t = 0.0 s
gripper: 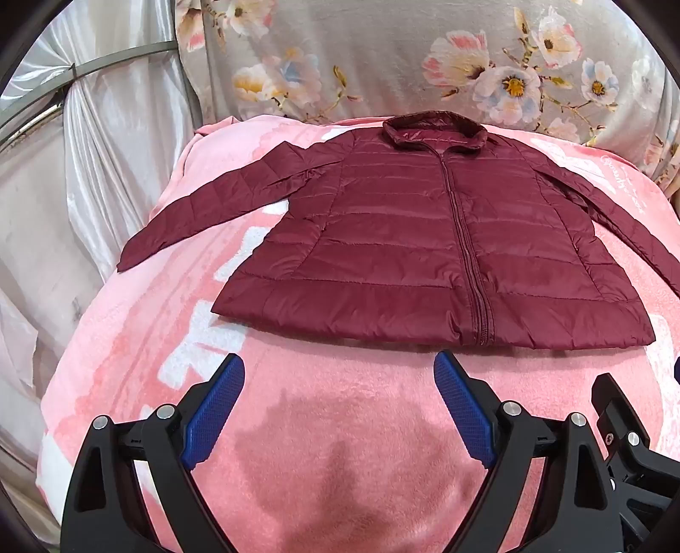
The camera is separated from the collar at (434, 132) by 50.3 cm.
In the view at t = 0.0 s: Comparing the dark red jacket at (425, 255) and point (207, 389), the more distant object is the dark red jacket at (425, 255).
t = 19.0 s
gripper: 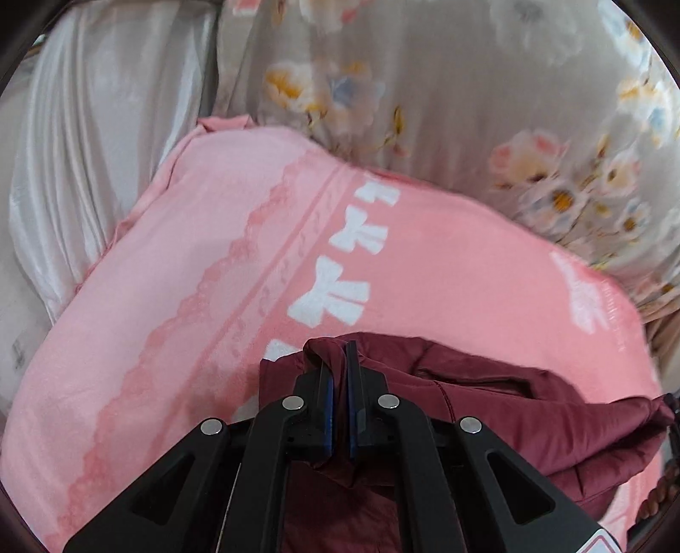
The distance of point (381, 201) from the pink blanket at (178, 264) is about 39.2 cm.
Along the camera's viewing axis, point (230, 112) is 49.3 cm out.
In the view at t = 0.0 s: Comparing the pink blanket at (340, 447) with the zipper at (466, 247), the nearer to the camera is the pink blanket.
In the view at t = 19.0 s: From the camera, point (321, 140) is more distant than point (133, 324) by 31.2 cm.
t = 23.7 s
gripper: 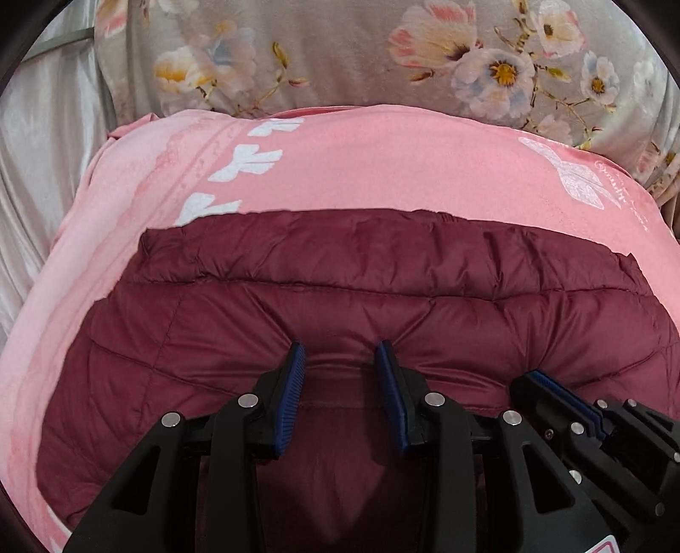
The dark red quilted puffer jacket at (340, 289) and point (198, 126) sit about 48.4 cm from each other.
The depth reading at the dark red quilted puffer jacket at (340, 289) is 13.4 cm.
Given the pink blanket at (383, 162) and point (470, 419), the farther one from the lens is the pink blanket at (383, 162).
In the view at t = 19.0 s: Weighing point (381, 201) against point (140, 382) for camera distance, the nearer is point (140, 382).
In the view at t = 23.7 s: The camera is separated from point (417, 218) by 16.5 cm.
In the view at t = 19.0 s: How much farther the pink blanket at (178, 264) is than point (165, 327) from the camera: 5.9 cm.
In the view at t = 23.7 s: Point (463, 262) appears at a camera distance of 13.6 cm.
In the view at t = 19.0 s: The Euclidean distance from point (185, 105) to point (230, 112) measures 14.0 cm.
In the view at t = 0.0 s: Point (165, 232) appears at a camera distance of 41.4 cm.
